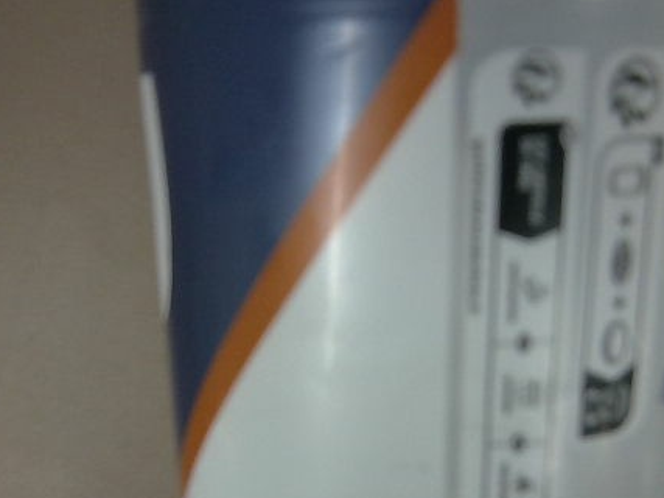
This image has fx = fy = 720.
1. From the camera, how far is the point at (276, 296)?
0.09 metres, roughly.
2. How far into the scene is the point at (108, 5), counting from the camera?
Somewhere near 0.23 metres.
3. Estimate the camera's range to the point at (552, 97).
Depth: 0.09 metres.
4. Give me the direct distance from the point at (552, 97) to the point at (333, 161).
Approximately 0.03 metres.
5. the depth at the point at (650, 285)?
That's 0.10 metres.
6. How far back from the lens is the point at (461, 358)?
Maybe 0.09 metres.
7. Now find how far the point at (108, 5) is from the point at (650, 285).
Somewhere around 0.19 metres.
